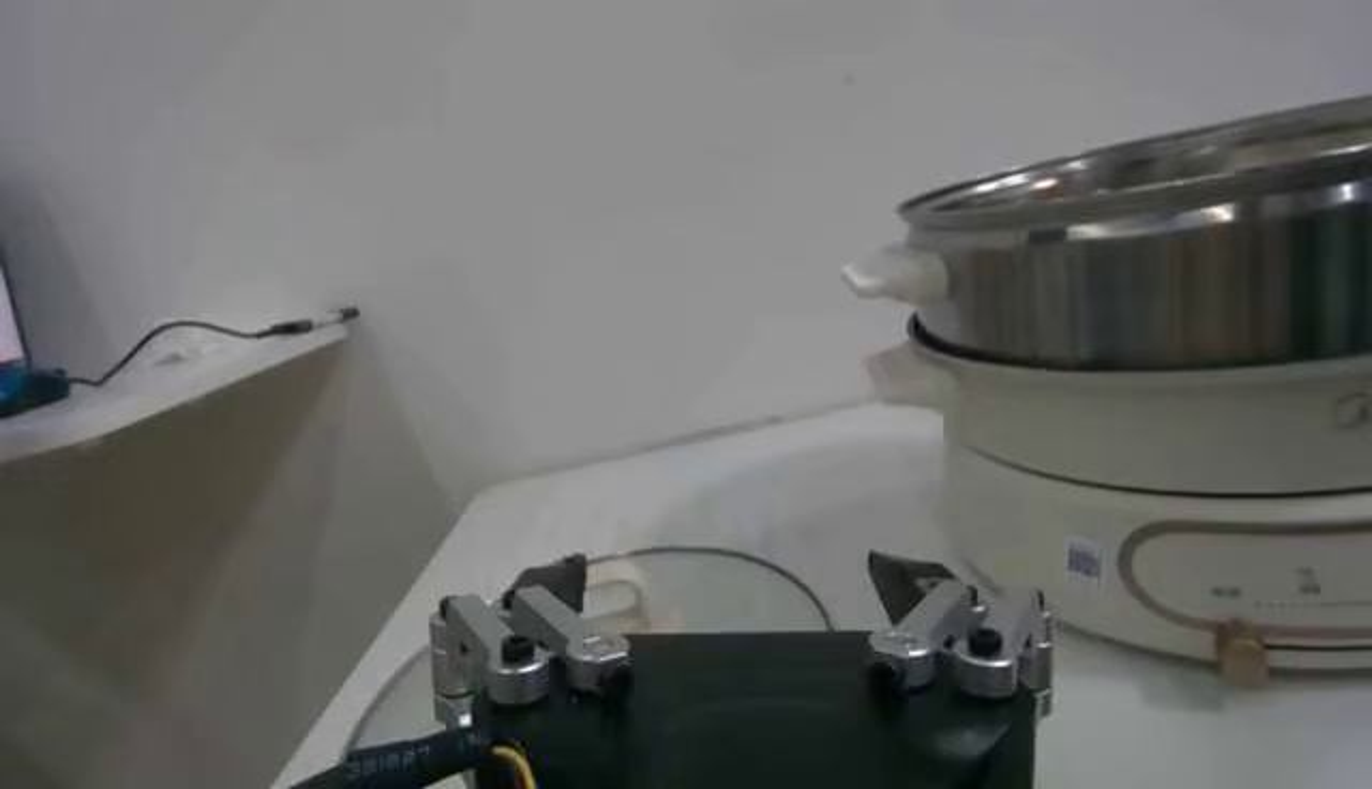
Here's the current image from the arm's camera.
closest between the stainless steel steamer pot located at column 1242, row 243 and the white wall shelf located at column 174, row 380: the stainless steel steamer pot
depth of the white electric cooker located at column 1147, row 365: 277mm
